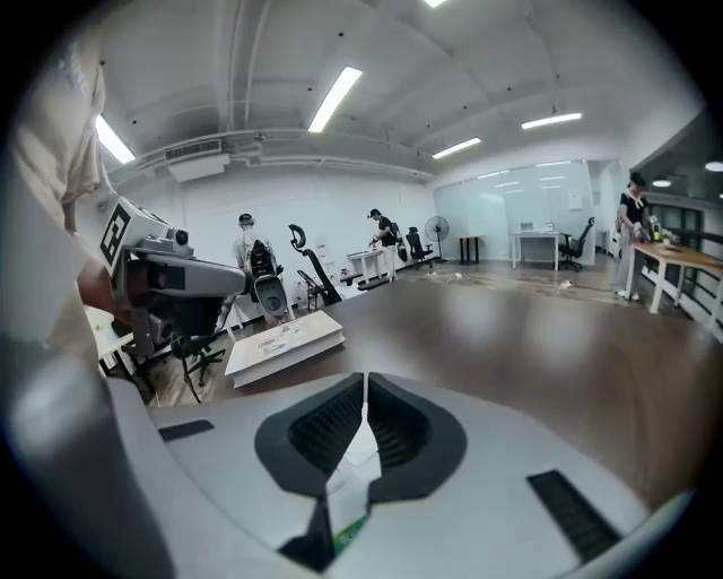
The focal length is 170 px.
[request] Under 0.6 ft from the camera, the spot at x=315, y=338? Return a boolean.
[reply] False
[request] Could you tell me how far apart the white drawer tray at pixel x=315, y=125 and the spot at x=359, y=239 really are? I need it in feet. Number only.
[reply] White drawer tray not found
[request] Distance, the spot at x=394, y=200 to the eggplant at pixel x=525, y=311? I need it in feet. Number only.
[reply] Not in frame
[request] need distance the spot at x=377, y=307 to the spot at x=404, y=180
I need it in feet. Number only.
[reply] 17.1
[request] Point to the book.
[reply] x=282, y=338
